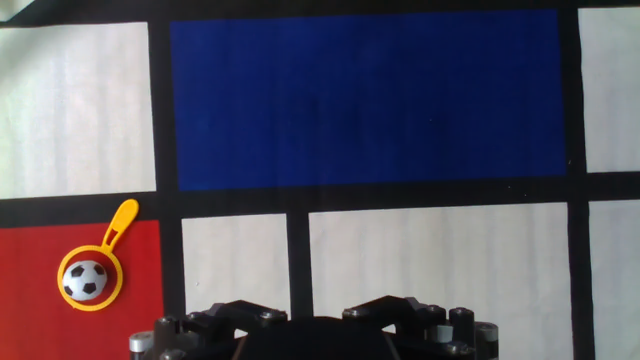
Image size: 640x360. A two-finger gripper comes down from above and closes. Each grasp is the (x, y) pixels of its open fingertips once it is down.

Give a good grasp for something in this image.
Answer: [[79, 248], [104, 305]]

